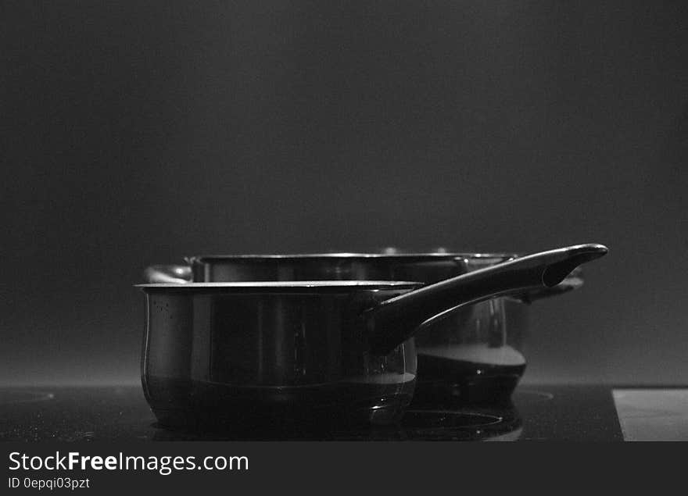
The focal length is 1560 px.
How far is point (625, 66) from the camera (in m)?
1.282
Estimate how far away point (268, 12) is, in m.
1.320
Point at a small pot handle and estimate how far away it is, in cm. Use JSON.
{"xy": [471, 291], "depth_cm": 83.3}
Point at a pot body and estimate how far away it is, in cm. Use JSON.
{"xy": [442, 343], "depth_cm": 100.3}
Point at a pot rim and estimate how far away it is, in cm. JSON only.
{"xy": [353, 256], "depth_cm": 96.8}
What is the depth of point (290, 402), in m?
0.837
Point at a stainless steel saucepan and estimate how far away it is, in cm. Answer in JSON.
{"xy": [310, 341], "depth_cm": 83.8}
